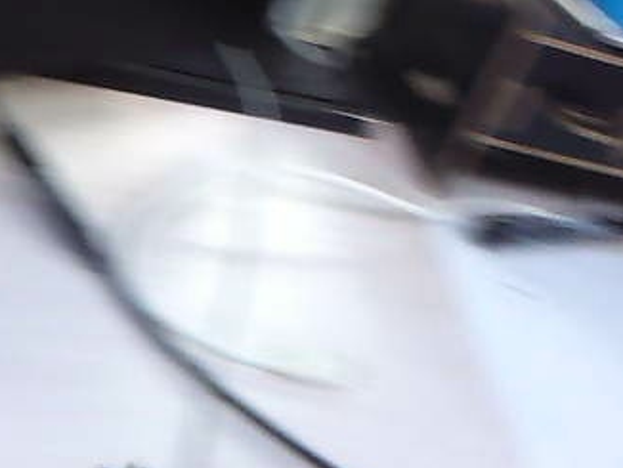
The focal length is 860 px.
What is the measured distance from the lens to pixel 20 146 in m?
0.381

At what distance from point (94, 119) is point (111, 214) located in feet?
0.289

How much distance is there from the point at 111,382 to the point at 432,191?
10.61 inches

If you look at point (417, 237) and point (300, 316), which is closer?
point (300, 316)

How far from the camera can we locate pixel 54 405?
296 mm

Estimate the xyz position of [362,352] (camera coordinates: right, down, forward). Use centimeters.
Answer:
(2.1, 5.0, 38.2)

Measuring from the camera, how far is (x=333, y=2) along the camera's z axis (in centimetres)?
67.7

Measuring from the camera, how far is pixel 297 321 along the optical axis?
1.257ft

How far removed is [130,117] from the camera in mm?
477

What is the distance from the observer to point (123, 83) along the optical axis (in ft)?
1.633

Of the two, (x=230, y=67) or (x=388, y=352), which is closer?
(x=388, y=352)

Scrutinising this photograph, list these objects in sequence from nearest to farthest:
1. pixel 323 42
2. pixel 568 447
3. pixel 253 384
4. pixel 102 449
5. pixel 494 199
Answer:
pixel 102 449 → pixel 253 384 → pixel 568 447 → pixel 494 199 → pixel 323 42

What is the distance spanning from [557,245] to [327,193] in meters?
0.142

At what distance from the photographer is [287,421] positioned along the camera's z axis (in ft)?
1.092

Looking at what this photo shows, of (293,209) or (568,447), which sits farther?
(293,209)

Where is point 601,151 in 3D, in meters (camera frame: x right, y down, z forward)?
(0.167, -0.049, 0.528)

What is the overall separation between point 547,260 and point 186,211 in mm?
212

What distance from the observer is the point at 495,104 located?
1.605 feet

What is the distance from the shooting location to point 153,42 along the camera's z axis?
17.17 inches

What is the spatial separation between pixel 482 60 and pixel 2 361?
1.039 feet

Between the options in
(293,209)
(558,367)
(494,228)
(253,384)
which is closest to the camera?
(253,384)

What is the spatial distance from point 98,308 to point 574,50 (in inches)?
11.58

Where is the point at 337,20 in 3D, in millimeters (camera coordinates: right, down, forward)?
(21, -171, 688)
